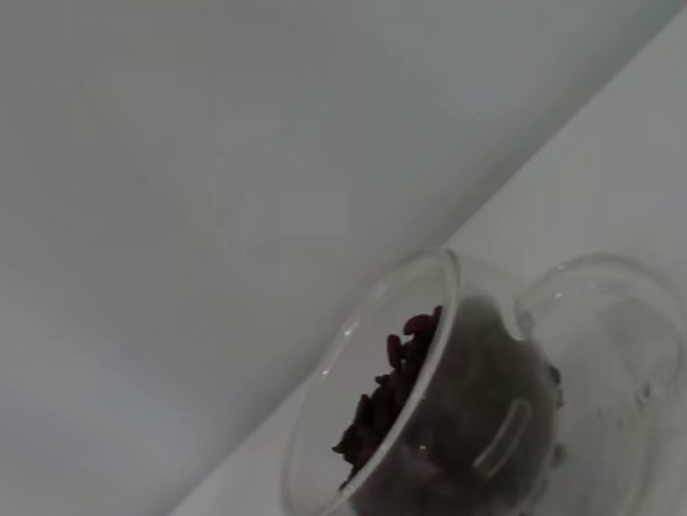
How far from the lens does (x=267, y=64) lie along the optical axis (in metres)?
0.45

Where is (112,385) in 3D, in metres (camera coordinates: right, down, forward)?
(-0.133, 0.074, 0.583)

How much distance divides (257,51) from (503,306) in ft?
0.83

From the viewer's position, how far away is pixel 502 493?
0.708 feet

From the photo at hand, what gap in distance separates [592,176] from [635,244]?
60 mm

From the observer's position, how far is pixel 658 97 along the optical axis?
0.34 m

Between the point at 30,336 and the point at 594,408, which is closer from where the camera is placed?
the point at 594,408

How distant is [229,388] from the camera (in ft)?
1.87

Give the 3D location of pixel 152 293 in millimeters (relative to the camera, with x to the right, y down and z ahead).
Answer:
(-101, 19, 535)

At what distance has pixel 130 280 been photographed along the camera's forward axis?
1.745 ft

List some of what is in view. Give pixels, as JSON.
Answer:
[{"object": "glass", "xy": [485, 439]}]

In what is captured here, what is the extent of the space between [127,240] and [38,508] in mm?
239

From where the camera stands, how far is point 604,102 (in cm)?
38.5

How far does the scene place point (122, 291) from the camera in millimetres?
537

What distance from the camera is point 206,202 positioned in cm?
49.4

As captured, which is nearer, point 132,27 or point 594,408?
point 594,408

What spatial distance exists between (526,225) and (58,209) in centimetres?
24.8

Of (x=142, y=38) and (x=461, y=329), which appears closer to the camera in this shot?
(x=461, y=329)
